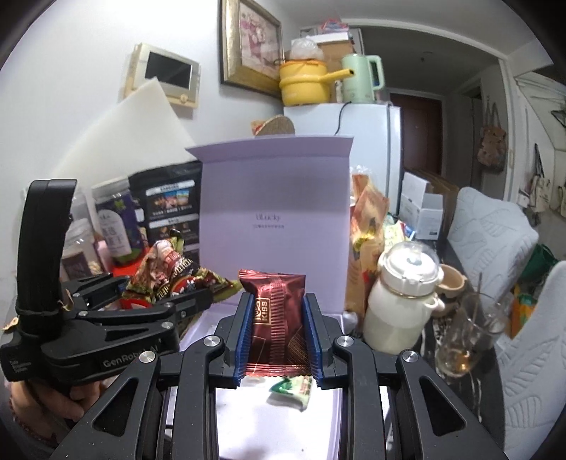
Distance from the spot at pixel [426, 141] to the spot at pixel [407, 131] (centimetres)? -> around 35.8 centimeters
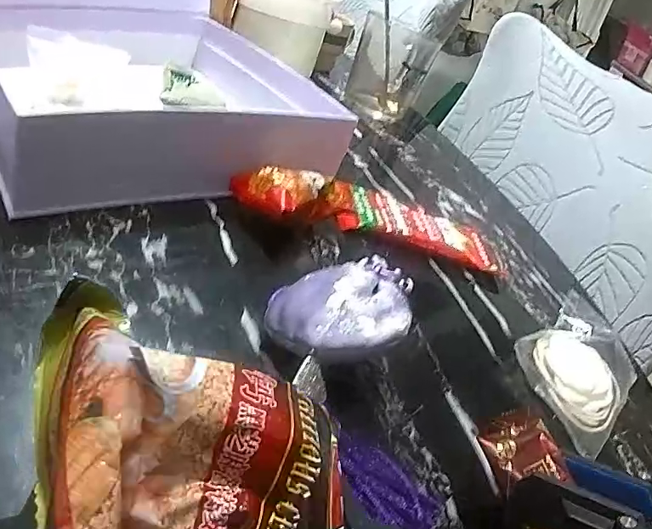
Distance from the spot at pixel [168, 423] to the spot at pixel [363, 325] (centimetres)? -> around 12.9 centimeters
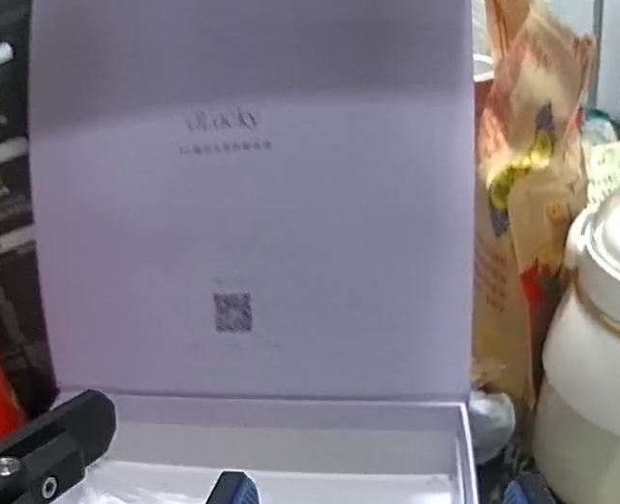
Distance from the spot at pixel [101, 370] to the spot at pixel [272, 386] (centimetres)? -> around 9.5 centimeters
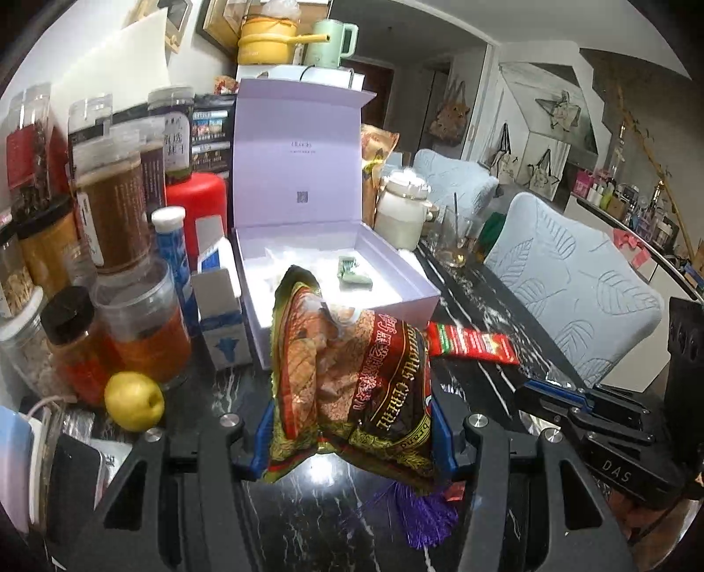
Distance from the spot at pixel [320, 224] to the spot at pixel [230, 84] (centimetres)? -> around 68.4 centimeters
